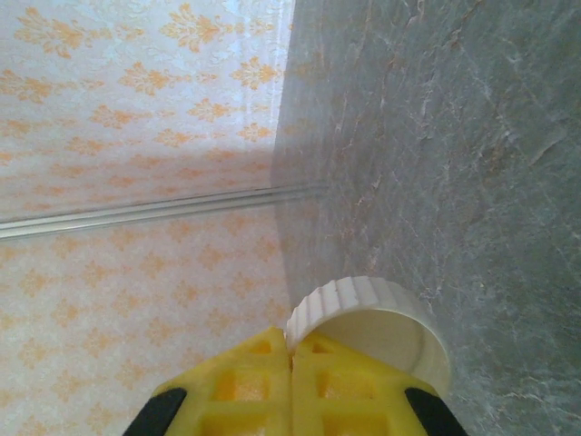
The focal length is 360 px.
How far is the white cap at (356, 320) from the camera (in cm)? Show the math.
Physical size ≈ 3.9 cm
Edges: (299, 303), (444, 347)
Size in pixels = √((444 - 299)² + (347 - 303)²) = 152 px
Distance from the camera = focal length · physical size / size in pixels = 360 · 3.9 / 152 = 9.2 cm
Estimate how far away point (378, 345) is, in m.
0.10
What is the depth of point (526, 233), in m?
0.10
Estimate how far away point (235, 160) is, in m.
0.65
